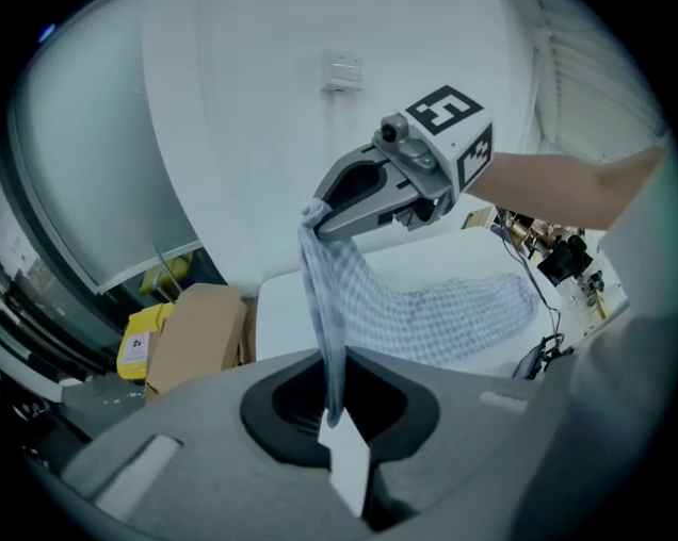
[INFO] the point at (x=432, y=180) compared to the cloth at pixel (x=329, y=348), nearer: the cloth at pixel (x=329, y=348)
